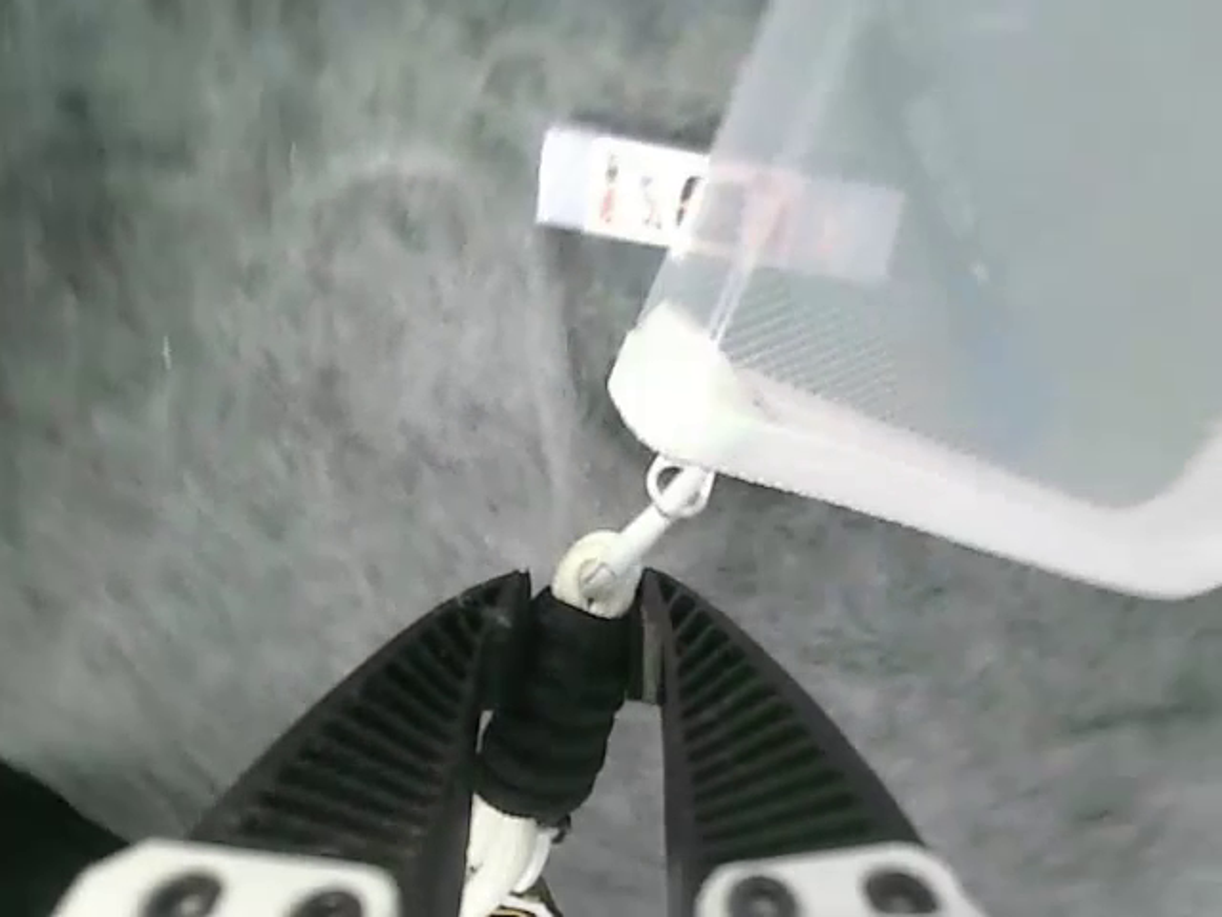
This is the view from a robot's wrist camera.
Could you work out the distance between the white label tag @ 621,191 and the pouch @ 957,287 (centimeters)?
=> I'd say 6.5 cm.
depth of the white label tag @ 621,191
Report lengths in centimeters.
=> I'd say 15.5 cm.
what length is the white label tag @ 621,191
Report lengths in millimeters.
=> close to 66 mm
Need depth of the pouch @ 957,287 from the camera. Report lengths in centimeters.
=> 16.1 cm, roughly.
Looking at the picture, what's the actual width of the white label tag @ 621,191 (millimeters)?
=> Close to 17 mm.
